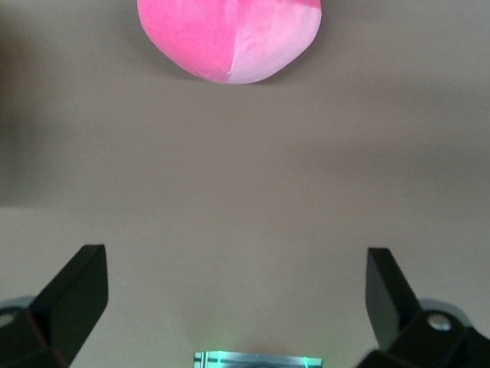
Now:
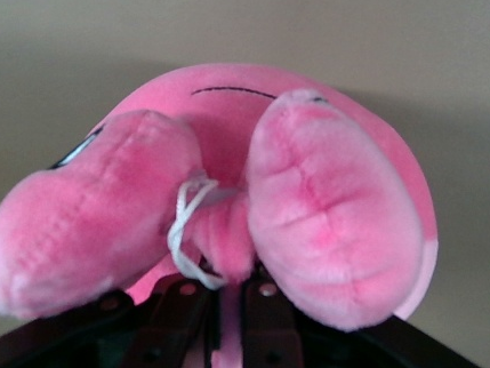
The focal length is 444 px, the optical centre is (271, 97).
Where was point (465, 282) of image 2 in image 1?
[367, 76]
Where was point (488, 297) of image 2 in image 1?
[381, 85]
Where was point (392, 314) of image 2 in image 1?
on the gripper
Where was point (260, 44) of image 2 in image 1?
out of view
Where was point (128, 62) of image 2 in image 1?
out of view
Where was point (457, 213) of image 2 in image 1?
[358, 30]
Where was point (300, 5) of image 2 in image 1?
out of view
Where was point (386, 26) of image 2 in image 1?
out of view
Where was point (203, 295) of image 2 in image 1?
on the gripper
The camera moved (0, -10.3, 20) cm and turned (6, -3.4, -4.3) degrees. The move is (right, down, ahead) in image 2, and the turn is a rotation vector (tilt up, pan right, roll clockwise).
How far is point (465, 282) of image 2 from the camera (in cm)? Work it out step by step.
Match in image 1: (367, 76)
Lens distortion: small
Corrected for the turn = (367, 76) rotated by (-6, 3.4, 4.3) degrees = (395, 131)
Shift in y = 131 − 282 = -151 px
Pixels from centre = 131 − 97 = 34 px
Depth = (focal length × move down − pixels from centre × move ahead) ÷ shift = (444 × (-10.3) − 34 × 20) ÷ (-151) = (-4573.2 − 680) ÷ (-151) = -5253.2 ÷ (-151) = 34.8 cm
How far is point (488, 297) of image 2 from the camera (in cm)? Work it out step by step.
Match in image 1: (381, 85)
Lens distortion: small
Corrected for the turn = (381, 85) rotated by (-6, 3.4, 4.3) degrees = (409, 141)
Shift in y = 141 − 297 = -156 px
Pixels from centre = 141 − 97 = 44 px
Depth = (focal length × move down − pixels from centre × move ahead) ÷ shift = (444 × (-10.3) − 44 × 20) ÷ (-156) = (-4573.2 − 880) ÷ (-156) = -5453.2 ÷ (-156) = 35.0 cm
